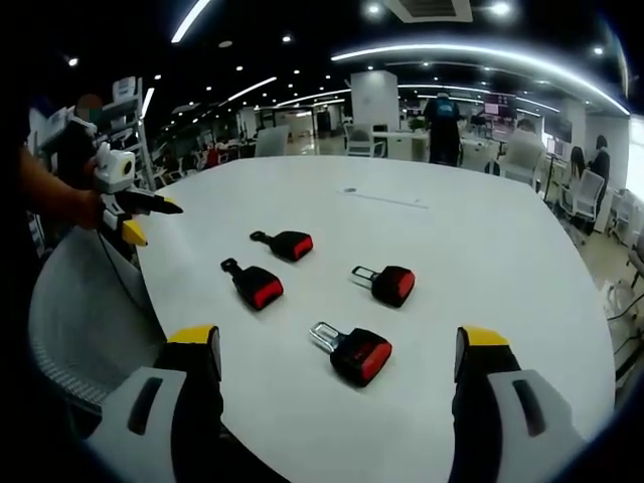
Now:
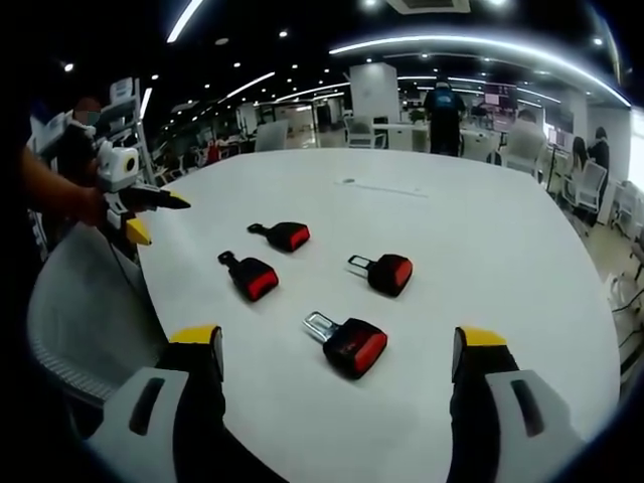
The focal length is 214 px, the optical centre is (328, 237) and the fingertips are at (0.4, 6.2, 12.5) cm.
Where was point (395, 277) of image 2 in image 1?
[399, 288]
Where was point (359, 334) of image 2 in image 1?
[366, 344]
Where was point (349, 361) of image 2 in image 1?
[356, 370]
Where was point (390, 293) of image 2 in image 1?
[394, 304]
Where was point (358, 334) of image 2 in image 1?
[365, 344]
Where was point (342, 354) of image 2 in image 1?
[349, 363]
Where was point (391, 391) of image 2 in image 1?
[395, 399]
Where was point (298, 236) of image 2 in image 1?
[301, 246]
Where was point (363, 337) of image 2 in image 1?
[370, 347]
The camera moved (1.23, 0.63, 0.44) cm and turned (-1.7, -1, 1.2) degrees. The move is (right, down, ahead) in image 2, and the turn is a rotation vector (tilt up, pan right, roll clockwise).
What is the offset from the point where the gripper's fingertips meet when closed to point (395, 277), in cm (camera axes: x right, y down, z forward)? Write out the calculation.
Same point in image 1: (399, 288)
Lens distortion: small
Without the rotation = (399, 288) rotated by (1.7, 1, -1.2) degrees = (404, 280)
Parallax in x = 404 - 395 = 9 px, too small to triangulate
Depth ≈ 24.7 cm
Right of the camera ≈ 8.2 cm
Down from the camera ≈ 4.8 cm
From the fingertips = (right, down, depth) - fingertips = (8.2, 4.8, 24.7) - (0.4, 6.2, 12.5) = (7.8, -1.4, 12.2) cm
Would the fingertips close on that exact spot? no
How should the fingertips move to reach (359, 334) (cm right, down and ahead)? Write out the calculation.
Same point in image 1: (366, 344)
Lens distortion: too large to triangulate
Depth ≈ 18.4 cm
Right of the camera ≈ 2.9 cm
Down from the camera ≈ 9.1 cm
From the fingertips = (right, down, depth) - fingertips = (2.9, 9.1, 18.4) - (0.4, 6.2, 12.5) = (2.5, 2.9, 5.9) cm
Would the fingertips close on that exact spot? no
